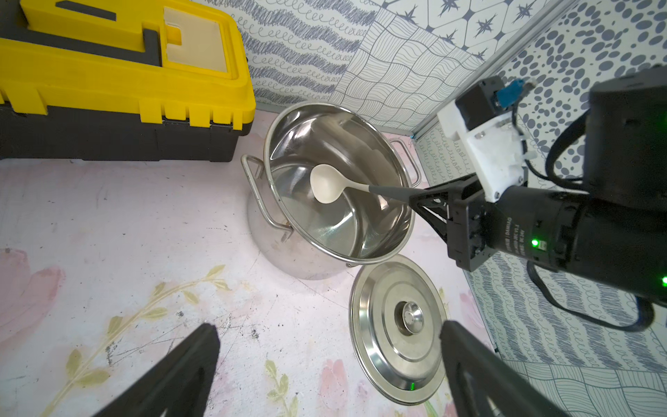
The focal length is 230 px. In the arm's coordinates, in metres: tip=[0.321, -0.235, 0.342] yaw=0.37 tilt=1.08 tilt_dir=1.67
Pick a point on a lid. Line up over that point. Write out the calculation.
Lid: at (383, 299)
Going straight down, the gripper lands at: (232, 350)
Error right in the image ~ 0.276 m
Error up in the image ~ 0.085 m
Image right, in the arm's axes = (cos(yaw), sin(yaw)) = (cos(0.37), sin(0.37)) = (0.932, 0.362)
Image up, in the arm's axes = (-sin(yaw), cos(yaw)) = (-0.362, 0.932)
Move = error right * image right + error up * image up = 0.276 * (0.932, 0.362) + 0.085 * (-0.362, 0.932) = (0.226, 0.179) m
Goal = tip + move = (0.321, -0.235) + (0.226, 0.179) = (0.547, -0.056) m
Distance to move = sqrt(0.226**2 + 0.179**2) = 0.288 m
Lined up before moving (within 0.02 m)? 0.288 >= 0.02, so no
